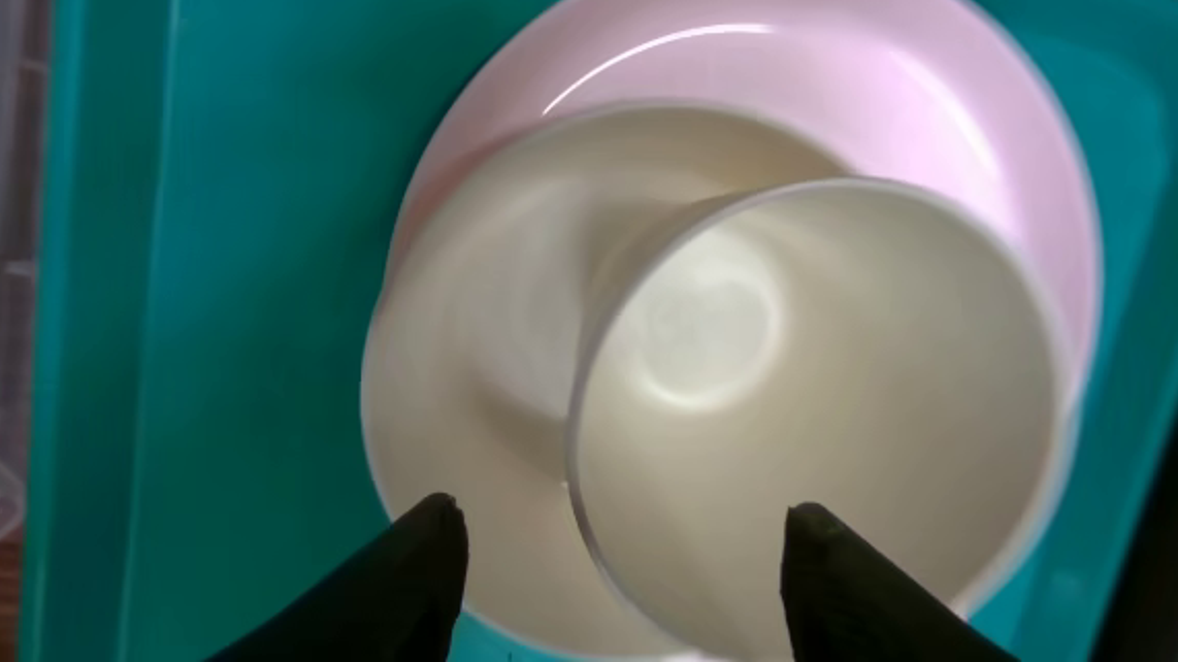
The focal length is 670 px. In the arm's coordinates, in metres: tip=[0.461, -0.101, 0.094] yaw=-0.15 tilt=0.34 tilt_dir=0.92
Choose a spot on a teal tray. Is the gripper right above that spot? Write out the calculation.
Teal tray: pixel (275, 42)
Spot straight below the gripper: (570, 370)
Error right in the picture: about -0.069 m
Error up in the picture: about 0.082 m
Picture right, in the arm's axes = (cos(yaw), sin(yaw)) = (cos(-0.15), sin(-0.15)) = (0.989, -0.149)
Picture up, in the arm's axes = (-sin(yaw), cos(yaw)) = (0.149, 0.989)
Move = error right * picture right + error up * picture up = -0.069 * (0.989, -0.149) + 0.082 * (0.149, 0.989) = (-0.056, 0.091) m
New position = tip + move = (0.461, -0.101) + (-0.056, 0.091) = (0.405, -0.010) m
Length of the move = sqrt((-0.056)^2 + 0.091^2) = 0.107 m
Lined up (within 0.02 m)? 0.107 >= 0.02, so no
